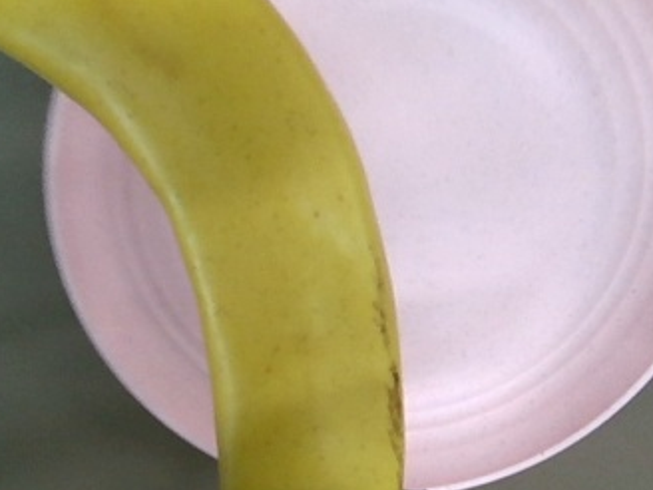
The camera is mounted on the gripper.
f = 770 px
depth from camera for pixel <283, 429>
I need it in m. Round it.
0.13 m

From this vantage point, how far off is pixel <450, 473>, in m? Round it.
0.26 m

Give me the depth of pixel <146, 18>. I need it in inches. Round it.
5 in

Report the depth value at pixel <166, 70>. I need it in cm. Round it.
12 cm

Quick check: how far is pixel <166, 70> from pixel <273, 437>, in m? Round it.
0.06 m

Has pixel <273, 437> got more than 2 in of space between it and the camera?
Yes

